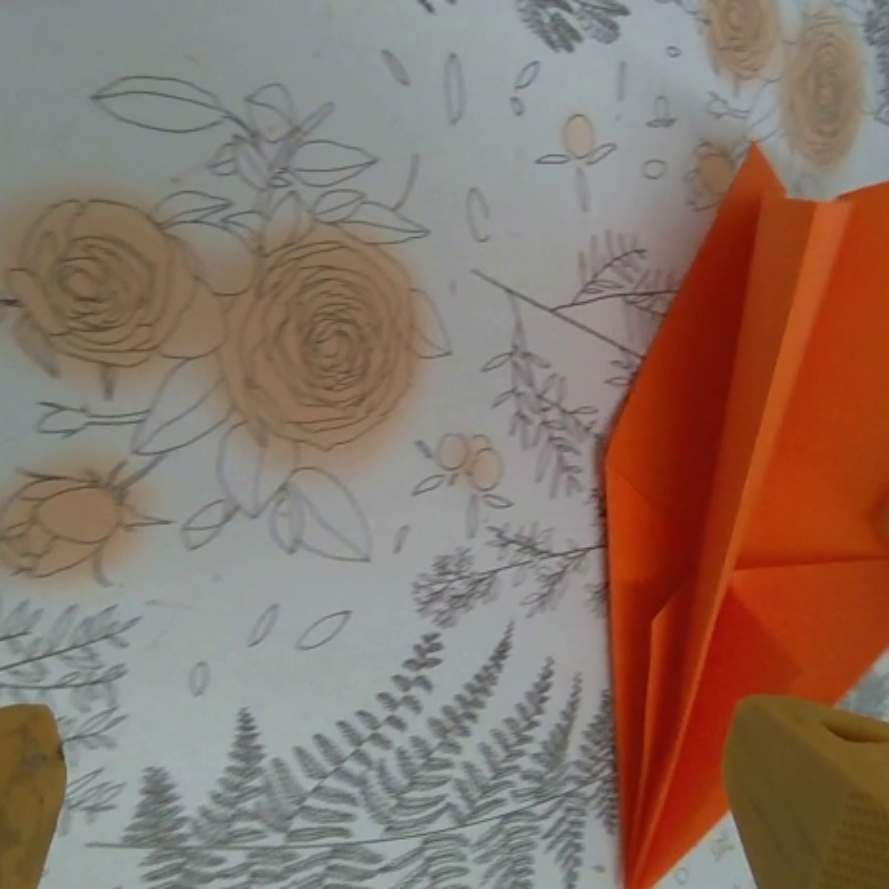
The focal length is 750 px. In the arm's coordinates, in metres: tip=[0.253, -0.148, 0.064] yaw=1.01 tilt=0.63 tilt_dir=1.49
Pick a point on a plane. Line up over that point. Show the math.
Plane: at (765, 537)
Spot straight below the gripper: (227, 604)
Error right in the image ≈ 0.144 m
Error up in the image ≈ -0.007 m, after correcting for the viewing angle (in raw pixels, the point is above the landing spot)
Image right, in the arm's axes = (cos(yaw), sin(yaw)) = (cos(1.01), sin(1.01)) = (0.532, 0.847)
Image up, in the arm's axes = (-sin(yaw), cos(yaw)) = (-0.847, 0.532)
Move = error right × image right + error up × image up = 0.144 × (0.532, 0.847) + (-0.007) × (-0.847, 0.532) = (0.083, 0.118) m
Goal = tip + move = (0.253, -0.148) + (0.083, 0.118) = (0.336, -0.030) m
Length of the move = √(0.083² + 0.118²) = 0.144 m
Lined up before moving (within 0.02 m)? 0.144 ≥ 0.02, so no
